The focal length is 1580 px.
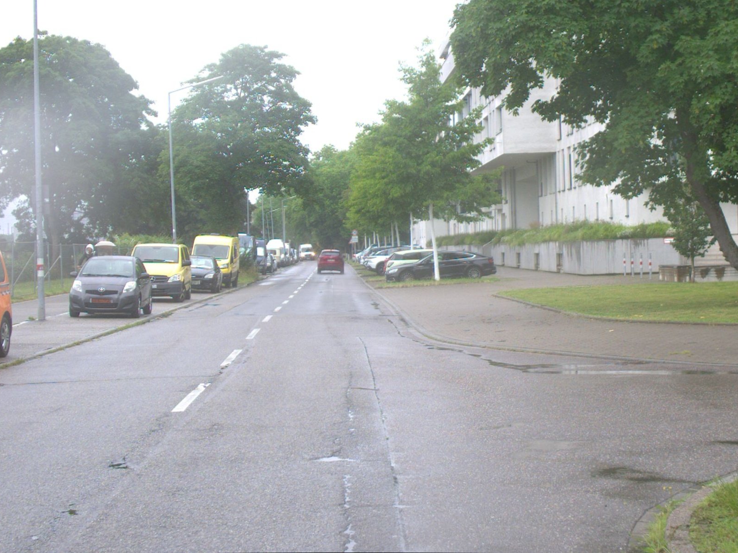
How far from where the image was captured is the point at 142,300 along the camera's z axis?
125 ft

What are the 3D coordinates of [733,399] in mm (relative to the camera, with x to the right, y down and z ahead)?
(3584, 1203, 15615)

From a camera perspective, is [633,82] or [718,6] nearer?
[718,6]

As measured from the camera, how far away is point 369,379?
729 inches

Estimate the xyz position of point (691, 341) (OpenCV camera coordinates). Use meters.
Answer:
(4.77, 0.96, 23.43)

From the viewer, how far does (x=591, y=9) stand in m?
28.5

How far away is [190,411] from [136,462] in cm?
353

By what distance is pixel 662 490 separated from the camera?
1006 centimetres

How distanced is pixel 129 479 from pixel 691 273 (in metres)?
42.1

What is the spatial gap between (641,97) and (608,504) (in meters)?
21.2

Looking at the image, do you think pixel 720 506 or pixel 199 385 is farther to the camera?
pixel 199 385

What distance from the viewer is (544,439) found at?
1275 centimetres

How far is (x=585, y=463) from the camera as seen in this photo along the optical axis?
444 inches

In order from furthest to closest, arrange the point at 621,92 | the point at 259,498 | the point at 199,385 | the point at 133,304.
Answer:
1. the point at 133,304
2. the point at 621,92
3. the point at 199,385
4. the point at 259,498

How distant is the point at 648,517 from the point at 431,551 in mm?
1462

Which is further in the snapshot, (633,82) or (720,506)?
(633,82)

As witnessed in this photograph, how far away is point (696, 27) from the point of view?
28432 millimetres

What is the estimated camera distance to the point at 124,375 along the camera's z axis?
19.8 metres

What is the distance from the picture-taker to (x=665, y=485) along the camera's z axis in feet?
33.9

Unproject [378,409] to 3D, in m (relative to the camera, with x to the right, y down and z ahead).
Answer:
(0.09, 1.26, 15.08)

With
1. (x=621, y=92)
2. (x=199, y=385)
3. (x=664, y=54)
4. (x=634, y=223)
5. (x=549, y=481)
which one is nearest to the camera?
(x=549, y=481)

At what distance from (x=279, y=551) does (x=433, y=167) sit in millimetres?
54818

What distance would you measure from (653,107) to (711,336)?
20.7 ft
